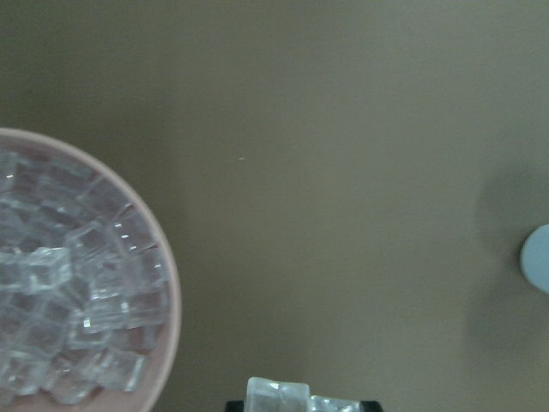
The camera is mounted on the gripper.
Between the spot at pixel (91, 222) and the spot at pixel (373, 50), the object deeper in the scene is the spot at pixel (373, 50).
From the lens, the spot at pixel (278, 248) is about 31 centimetres away.
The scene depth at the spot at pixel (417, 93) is 32 centimetres.
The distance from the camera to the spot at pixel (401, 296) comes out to 32 centimetres.
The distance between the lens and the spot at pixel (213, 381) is 31 centimetres.
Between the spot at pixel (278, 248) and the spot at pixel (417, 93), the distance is 16 centimetres.
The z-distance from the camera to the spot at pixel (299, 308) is 32 centimetres.
